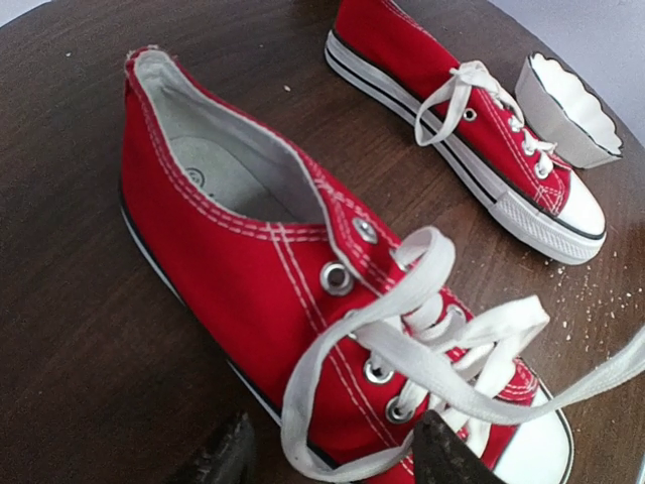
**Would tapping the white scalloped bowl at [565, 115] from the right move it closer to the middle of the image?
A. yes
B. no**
A.

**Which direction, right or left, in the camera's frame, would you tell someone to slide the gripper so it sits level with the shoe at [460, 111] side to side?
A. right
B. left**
A.

